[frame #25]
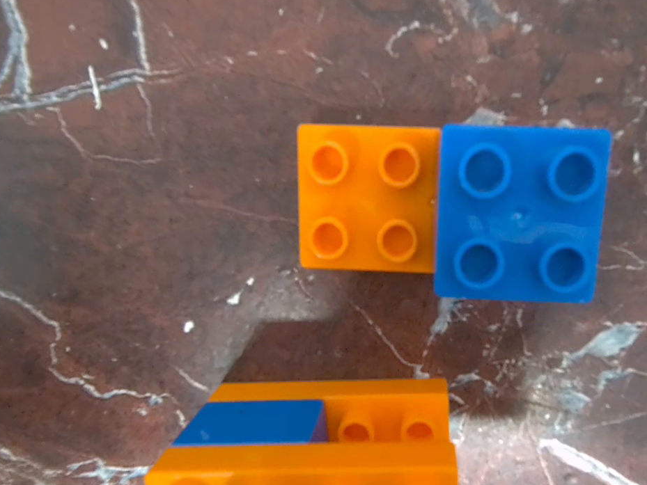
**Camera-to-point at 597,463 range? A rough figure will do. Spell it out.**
Twelve centimetres.

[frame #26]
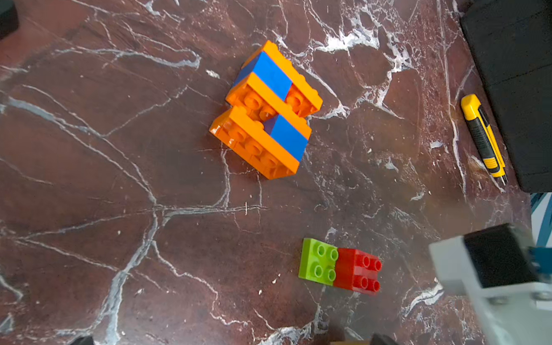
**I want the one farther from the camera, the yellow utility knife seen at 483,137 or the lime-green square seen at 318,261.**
The yellow utility knife.

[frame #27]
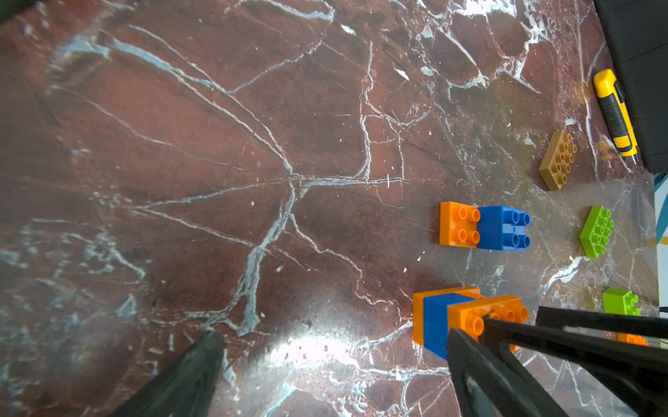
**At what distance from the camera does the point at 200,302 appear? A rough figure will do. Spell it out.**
Eleven centimetres.

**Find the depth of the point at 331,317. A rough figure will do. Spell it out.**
Fourteen centimetres.

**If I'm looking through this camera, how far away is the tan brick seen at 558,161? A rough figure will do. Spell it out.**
Twenty-six centimetres.

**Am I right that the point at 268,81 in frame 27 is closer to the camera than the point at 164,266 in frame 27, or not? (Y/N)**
N.

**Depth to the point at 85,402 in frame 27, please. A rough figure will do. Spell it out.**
Nine centimetres.

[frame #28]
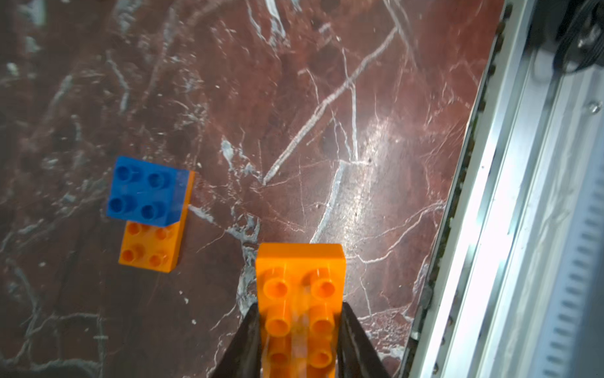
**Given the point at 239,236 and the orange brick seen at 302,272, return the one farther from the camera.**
The point at 239,236.

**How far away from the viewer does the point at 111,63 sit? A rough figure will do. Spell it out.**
Fourteen centimetres.

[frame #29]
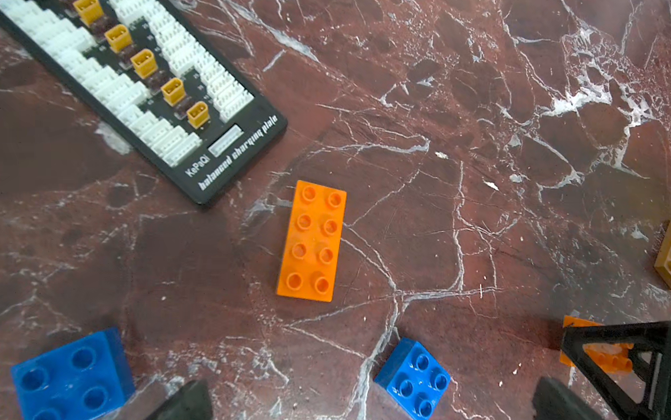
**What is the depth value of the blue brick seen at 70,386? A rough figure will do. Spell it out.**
Fifteen centimetres.

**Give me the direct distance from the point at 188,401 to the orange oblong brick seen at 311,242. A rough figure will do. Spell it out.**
Twelve centimetres.

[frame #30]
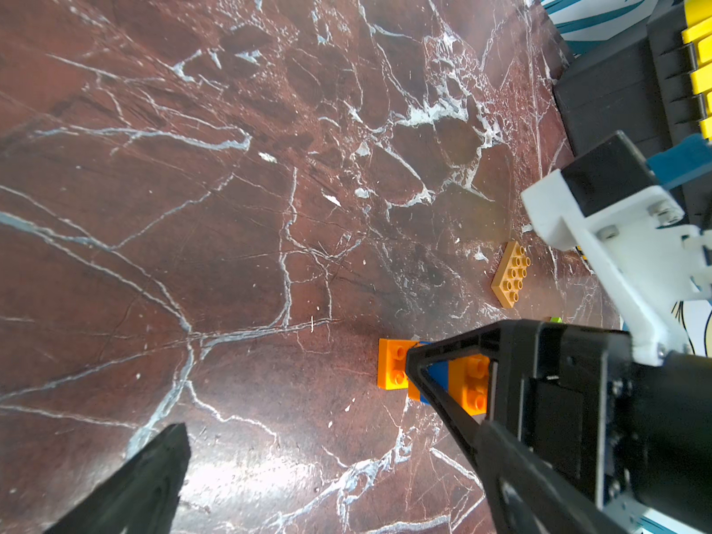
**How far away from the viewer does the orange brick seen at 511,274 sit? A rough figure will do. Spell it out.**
Thirty-two centimetres.

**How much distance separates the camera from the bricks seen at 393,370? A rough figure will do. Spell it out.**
Twenty-one centimetres.

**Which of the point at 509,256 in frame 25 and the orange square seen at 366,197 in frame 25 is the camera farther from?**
The orange square seen at 366,197 in frame 25.

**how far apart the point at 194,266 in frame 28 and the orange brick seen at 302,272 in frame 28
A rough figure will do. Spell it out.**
Eleven centimetres.

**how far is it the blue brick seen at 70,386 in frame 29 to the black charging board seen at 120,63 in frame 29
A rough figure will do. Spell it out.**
Fourteen centimetres.

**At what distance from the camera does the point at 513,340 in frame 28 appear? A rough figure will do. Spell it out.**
Eighteen centimetres.

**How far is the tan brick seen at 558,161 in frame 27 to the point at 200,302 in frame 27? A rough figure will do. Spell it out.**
Thirty-six centimetres.

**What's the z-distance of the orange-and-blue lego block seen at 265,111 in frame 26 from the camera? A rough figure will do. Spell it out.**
Twenty-two centimetres.

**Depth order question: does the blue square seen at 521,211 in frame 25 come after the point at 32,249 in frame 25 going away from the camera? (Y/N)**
N.

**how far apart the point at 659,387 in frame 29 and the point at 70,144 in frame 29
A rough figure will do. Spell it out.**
Thirty-two centimetres.

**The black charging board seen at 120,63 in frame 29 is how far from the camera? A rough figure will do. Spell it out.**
Eighteen centimetres.

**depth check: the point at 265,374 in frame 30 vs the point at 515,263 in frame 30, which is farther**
The point at 515,263 in frame 30.

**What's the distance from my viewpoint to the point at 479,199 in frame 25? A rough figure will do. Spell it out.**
Nine centimetres.

